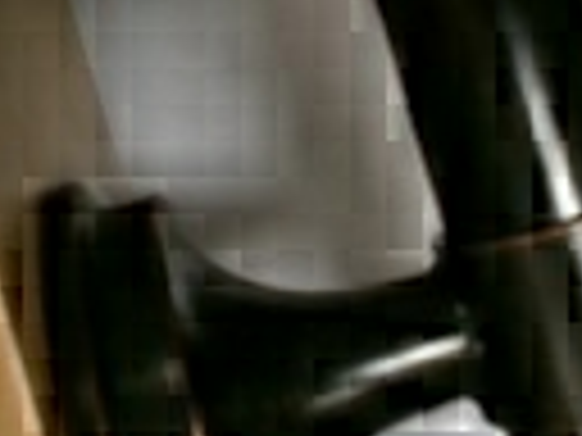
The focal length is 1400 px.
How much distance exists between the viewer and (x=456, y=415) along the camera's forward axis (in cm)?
22.8

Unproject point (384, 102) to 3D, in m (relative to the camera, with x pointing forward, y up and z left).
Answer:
(0.222, 0.018, -0.015)

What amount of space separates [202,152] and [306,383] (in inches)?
3.67

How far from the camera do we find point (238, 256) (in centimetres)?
22.5

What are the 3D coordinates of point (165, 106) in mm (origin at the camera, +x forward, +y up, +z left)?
(222, 18, 20)

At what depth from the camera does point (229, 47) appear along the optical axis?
0.22 meters

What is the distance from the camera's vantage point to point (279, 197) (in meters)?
0.22

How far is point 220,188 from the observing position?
0.22 metres

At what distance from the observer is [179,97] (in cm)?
22.2

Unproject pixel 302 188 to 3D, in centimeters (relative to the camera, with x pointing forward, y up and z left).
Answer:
(22.4, 0.5, -0.2)

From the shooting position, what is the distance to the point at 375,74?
22.2 cm

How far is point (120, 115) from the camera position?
22.2 cm

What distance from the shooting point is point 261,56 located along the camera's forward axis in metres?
0.22
